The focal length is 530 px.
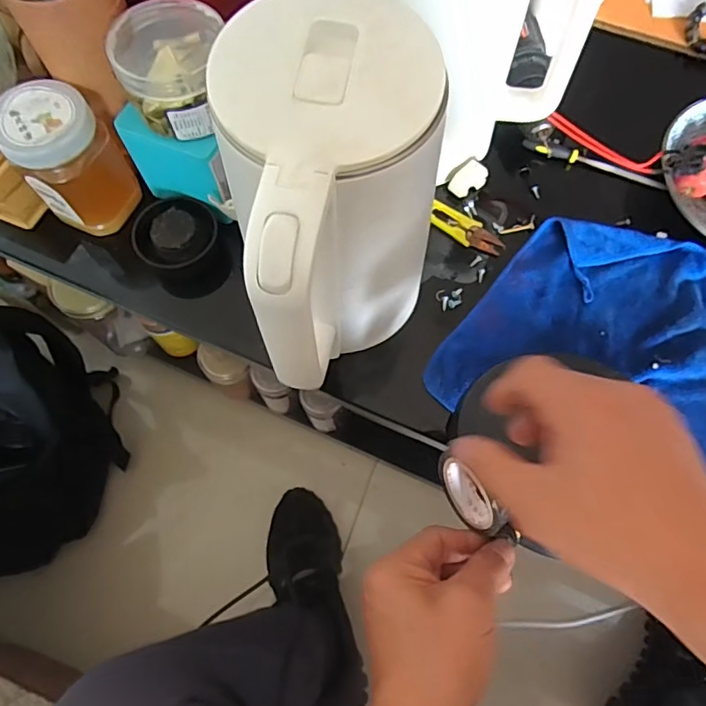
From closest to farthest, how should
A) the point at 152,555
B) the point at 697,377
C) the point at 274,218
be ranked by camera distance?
the point at 274,218
the point at 697,377
the point at 152,555

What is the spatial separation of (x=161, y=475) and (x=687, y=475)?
1003 mm

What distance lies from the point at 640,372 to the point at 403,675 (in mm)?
293

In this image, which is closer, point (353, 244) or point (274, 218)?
point (274, 218)

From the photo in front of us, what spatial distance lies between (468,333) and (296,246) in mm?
238

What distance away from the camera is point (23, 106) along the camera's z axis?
391 mm

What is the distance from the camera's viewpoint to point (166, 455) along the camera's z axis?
107.2 cm

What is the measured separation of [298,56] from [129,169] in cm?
26.2

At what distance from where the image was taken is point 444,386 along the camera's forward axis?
42.2 centimetres

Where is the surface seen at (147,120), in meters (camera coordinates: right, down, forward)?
(-0.154, -0.174, 0.396)

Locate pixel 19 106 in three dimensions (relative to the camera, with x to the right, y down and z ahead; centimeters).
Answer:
(-24.5, -18.2, 39.0)

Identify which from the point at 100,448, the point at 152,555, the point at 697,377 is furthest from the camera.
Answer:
the point at 152,555

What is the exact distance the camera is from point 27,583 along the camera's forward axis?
725mm

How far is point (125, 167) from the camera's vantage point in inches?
18.08

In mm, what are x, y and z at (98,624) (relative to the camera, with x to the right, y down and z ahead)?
(-383, 408, 808)

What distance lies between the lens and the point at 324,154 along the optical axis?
245mm

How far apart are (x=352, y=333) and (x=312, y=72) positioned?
191mm

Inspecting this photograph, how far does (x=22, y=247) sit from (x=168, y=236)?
0.167 meters

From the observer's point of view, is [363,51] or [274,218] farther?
[363,51]

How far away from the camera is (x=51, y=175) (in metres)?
0.412

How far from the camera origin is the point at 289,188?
237mm

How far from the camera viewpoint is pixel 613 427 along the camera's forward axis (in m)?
0.240

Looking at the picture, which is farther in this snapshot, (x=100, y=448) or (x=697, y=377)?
(x=100, y=448)
